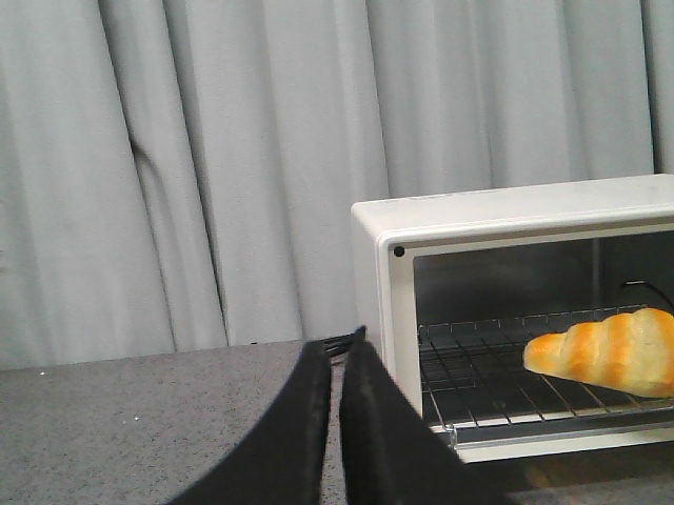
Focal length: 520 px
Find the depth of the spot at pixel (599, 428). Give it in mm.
Approx. 390mm
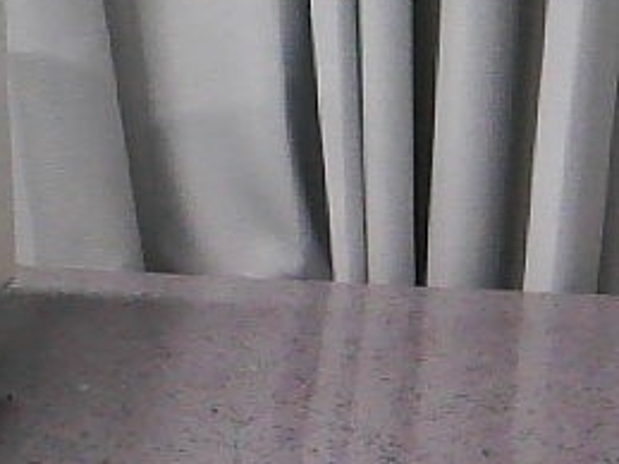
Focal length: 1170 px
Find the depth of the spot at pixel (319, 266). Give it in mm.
Approx. 723mm
